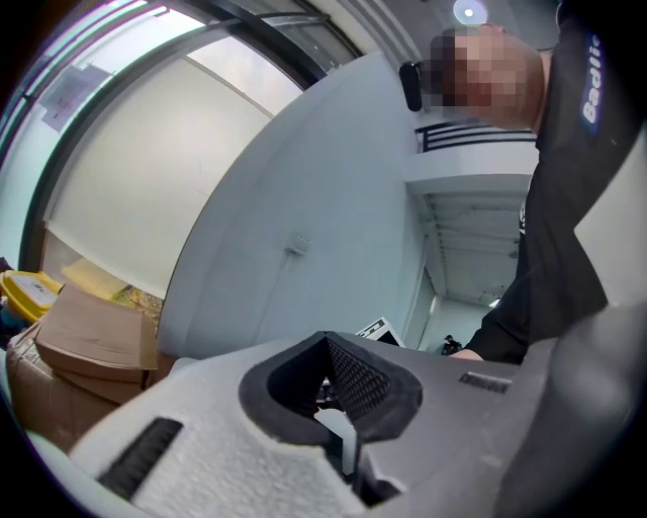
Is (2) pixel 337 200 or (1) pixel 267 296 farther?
(2) pixel 337 200

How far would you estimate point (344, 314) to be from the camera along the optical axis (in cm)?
87.9

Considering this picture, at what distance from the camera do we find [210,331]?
0.413 meters

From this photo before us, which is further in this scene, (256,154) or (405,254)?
(405,254)

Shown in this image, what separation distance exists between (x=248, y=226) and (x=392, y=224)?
3.633ft

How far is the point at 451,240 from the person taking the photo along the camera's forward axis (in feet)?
6.989

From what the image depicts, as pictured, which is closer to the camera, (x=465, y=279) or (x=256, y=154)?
(x=256, y=154)

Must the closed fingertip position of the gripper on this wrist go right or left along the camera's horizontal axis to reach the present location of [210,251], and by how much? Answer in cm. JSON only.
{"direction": "left", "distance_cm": 35.0}

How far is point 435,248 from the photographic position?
2.284 metres

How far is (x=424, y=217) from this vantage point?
5.658 feet

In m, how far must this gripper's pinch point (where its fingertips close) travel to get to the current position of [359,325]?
1.024

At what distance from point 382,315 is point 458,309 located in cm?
454.0

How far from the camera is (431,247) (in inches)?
90.22

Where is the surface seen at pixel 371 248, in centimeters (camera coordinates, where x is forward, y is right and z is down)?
(100.4, 32.1, -6.5)

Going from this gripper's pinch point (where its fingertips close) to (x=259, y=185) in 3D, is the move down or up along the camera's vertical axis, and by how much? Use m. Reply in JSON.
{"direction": "up", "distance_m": 0.308}

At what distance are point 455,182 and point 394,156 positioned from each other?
616 mm

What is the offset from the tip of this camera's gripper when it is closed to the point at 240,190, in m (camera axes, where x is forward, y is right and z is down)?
(0.329, -0.282, -0.273)

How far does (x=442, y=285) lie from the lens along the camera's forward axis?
11.605ft

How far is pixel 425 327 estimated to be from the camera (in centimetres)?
391.6

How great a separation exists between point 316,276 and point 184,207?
0.707m

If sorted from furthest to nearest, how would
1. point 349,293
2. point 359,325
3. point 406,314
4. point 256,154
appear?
point 406,314 → point 359,325 → point 349,293 → point 256,154

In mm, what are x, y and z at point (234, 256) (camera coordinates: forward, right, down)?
(457, -294, -5)

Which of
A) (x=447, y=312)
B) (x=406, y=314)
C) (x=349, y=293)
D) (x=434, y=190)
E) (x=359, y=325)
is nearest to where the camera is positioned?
(x=349, y=293)

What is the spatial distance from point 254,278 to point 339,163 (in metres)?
0.695

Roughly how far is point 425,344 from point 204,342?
5408mm

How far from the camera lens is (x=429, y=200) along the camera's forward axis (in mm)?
1642

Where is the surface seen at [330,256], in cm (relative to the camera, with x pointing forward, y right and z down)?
(75.4, 3.0, -0.7)
